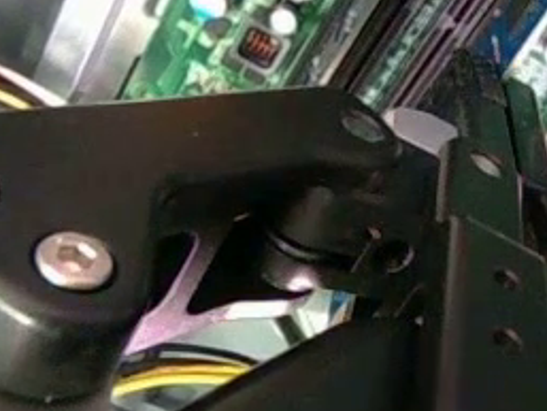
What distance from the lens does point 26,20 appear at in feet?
0.723

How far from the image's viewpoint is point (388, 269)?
4.45 inches

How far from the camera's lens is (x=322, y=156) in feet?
0.358

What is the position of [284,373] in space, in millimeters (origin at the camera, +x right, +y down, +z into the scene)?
(1, 16, 81)

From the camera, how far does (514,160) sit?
13.4 cm

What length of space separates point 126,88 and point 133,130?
118 mm

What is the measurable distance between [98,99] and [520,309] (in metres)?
0.155

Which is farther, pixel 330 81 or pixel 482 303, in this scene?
pixel 330 81

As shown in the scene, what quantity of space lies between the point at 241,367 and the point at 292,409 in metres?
0.147

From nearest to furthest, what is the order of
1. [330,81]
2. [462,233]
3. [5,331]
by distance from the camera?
[5,331] < [462,233] < [330,81]

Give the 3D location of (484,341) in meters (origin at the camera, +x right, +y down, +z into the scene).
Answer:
(0.021, 0.014, 0.082)

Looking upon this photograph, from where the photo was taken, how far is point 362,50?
7.26 inches

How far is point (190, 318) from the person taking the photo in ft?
0.382

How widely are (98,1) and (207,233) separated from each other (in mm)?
116

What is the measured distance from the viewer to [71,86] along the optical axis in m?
0.219

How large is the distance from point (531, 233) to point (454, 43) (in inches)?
2.87

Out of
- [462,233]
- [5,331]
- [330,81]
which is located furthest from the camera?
[330,81]

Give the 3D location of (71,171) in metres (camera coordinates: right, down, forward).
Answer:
(-0.020, -0.004, 0.089)

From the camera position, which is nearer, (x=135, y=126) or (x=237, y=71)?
(x=135, y=126)

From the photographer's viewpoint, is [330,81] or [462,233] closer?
[462,233]

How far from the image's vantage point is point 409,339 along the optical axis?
0.090 m

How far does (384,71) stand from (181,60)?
0.158 ft

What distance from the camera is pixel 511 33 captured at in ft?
0.596
